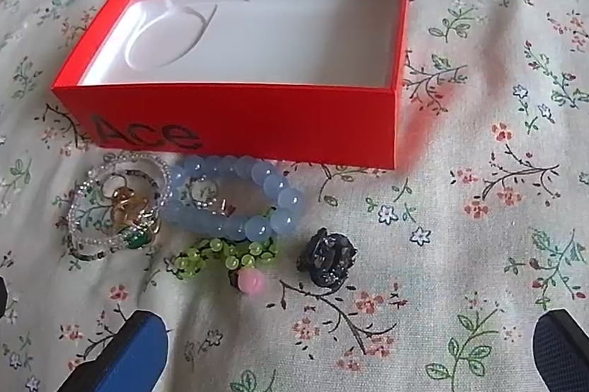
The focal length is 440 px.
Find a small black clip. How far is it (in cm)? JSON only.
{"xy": [330, 254], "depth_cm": 18.1}
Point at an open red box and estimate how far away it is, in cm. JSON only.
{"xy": [255, 119], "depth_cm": 18.9}
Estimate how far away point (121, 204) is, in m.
0.214
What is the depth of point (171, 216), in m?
0.211
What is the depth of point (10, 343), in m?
0.167
